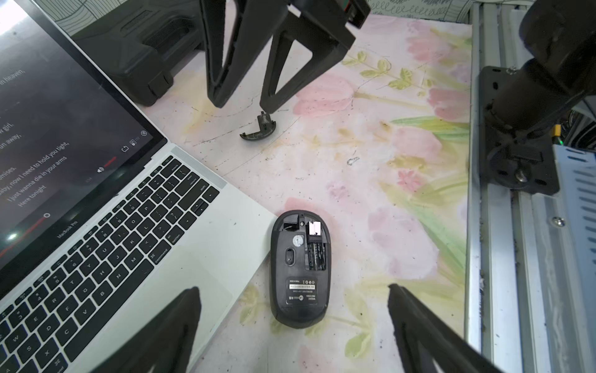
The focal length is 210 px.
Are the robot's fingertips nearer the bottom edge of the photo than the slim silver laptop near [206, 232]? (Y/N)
Y
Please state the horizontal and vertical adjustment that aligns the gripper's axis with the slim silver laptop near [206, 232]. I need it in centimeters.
left 9.8 and down 6.6
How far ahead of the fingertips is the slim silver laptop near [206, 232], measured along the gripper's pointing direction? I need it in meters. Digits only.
0.124
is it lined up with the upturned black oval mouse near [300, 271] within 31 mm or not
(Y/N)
N
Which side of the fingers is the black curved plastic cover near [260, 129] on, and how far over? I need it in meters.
left 0.051
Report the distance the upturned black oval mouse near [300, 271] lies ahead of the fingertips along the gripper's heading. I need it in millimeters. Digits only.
72
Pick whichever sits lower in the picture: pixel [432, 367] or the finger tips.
pixel [432, 367]
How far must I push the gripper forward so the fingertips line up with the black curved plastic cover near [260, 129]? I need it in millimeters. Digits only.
251
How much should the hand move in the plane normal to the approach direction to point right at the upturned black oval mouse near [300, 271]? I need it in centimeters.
right 0.6 and down 6.6
